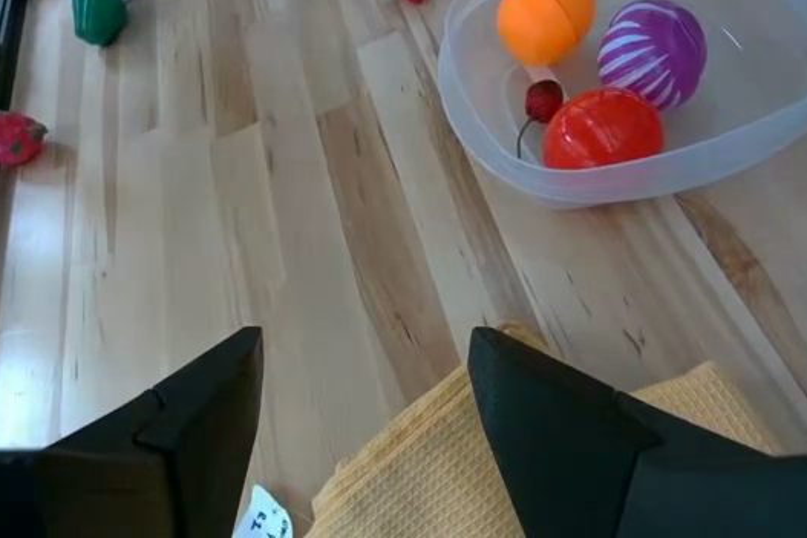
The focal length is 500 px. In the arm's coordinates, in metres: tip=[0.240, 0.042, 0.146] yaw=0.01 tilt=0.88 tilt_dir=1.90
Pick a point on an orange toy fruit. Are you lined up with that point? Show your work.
Orange toy fruit: at (547, 14)
Spot straight below the gripper: (457, 433)
Gap right in the image: about 0.077 m
Gap up in the image: about 0.220 m
Image right, in the arm's axes = (cos(yaw), sin(yaw)) = (cos(0.01), sin(0.01)) = (1.000, 0.010)
Image up, in the arm's axes = (-sin(yaw), cos(yaw)) = (-0.010, 1.000)
Move = gap right * image right + gap up * image up = 0.077 * (1.000, 0.010) + 0.220 * (-0.010, 1.000) = (0.075, 0.221) m
Goal = tip + move = (0.240, 0.042) + (0.075, 0.221) = (0.315, 0.263) m
Distance to move = sqrt(0.075^2 + 0.221^2) = 0.233 m
Lined up (within 0.02 m)? 0.233 >= 0.02, so no
